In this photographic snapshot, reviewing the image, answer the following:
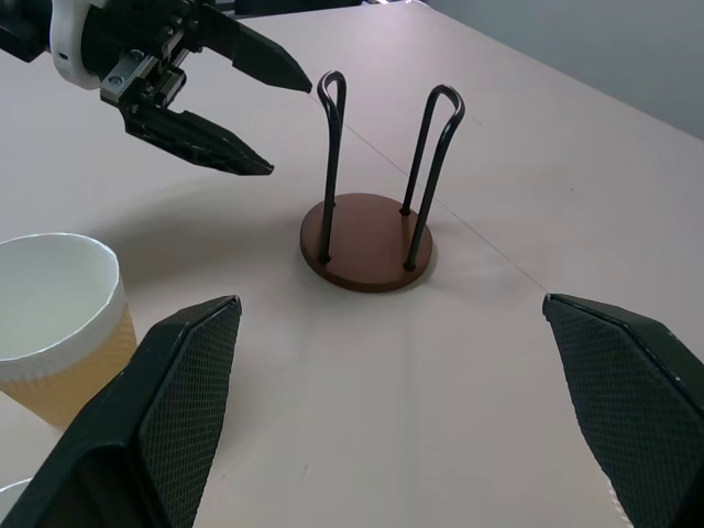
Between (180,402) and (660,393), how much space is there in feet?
0.241

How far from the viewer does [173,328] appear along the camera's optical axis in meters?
0.075

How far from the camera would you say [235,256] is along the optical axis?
1.056ft

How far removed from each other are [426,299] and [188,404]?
260mm

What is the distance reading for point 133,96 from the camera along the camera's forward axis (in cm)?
22.5

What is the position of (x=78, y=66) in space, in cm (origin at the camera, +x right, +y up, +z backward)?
(-14.5, 10.7, -23.1)

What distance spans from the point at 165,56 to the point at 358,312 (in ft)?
0.644

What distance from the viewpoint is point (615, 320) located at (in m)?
0.078

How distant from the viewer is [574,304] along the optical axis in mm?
91

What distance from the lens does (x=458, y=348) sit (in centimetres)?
29.0

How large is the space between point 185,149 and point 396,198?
208 millimetres

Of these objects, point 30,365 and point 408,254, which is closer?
point 30,365

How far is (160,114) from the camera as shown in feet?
0.746

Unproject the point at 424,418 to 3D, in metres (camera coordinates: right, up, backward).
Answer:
(0.045, -0.090, -0.252)

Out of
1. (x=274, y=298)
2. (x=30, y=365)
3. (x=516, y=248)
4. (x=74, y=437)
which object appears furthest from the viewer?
(x=516, y=248)

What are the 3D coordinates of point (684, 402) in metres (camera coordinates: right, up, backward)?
(0.049, -0.020, -0.062)

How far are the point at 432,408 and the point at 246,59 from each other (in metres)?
0.248

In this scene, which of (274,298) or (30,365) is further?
(274,298)

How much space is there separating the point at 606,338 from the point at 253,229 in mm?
295

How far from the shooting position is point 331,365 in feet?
0.882

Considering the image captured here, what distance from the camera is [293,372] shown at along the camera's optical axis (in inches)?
10.31

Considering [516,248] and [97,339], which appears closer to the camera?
[97,339]

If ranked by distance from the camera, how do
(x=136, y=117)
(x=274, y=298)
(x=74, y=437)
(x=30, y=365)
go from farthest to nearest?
1. (x=274, y=298)
2. (x=136, y=117)
3. (x=30, y=365)
4. (x=74, y=437)
